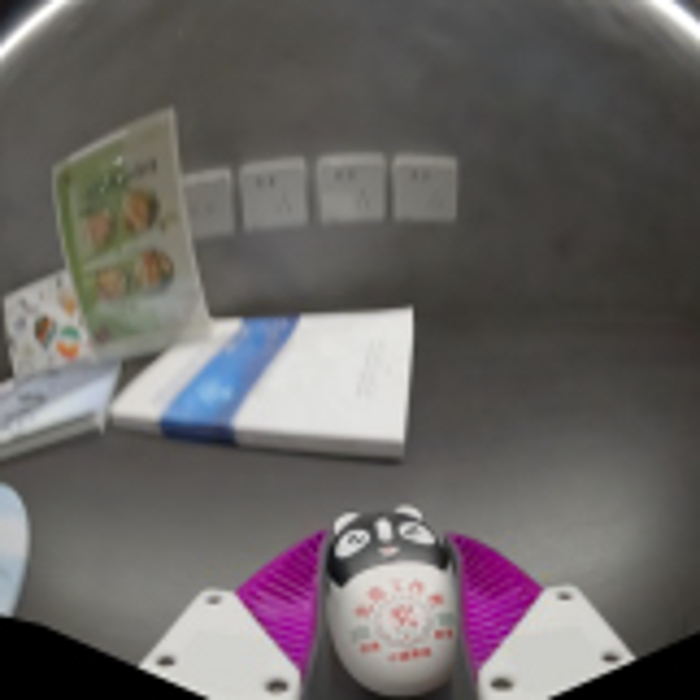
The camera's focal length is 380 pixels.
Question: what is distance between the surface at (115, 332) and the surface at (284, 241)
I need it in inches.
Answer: 10.8 in

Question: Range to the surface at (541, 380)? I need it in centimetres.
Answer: 38.8 cm

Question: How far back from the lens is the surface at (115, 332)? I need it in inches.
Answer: 18.3 in

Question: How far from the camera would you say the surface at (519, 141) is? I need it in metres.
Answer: 0.455 m

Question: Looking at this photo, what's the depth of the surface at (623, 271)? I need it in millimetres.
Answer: 545 mm

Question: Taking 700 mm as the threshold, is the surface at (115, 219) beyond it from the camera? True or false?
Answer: false

